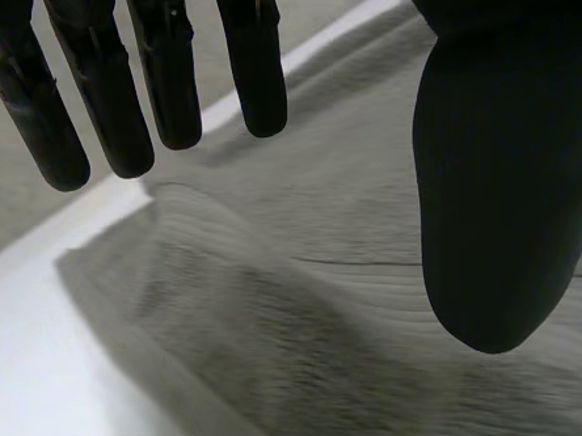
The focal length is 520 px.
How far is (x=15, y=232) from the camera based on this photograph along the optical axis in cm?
63.3

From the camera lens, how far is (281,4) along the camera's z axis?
2.634 feet

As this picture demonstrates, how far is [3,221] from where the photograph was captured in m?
0.625

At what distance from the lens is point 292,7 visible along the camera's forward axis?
81.7 centimetres

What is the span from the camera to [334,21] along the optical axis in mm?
860

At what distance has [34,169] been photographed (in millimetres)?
641

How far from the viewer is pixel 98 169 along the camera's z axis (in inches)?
26.79
